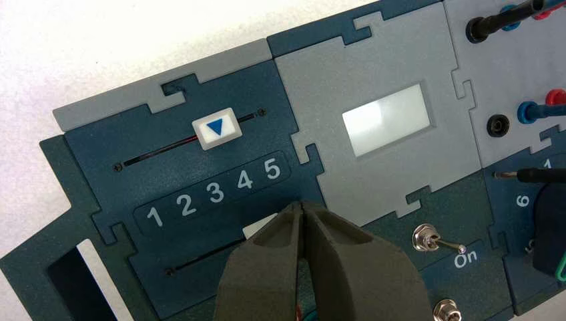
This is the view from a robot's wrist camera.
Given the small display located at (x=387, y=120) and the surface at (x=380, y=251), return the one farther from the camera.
small display located at (x=387, y=120)
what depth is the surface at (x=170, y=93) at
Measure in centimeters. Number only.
13.1
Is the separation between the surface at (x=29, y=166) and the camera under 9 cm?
No
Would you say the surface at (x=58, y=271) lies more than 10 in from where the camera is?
No
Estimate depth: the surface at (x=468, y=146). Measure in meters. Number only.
0.169
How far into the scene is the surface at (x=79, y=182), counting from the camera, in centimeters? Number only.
12.7
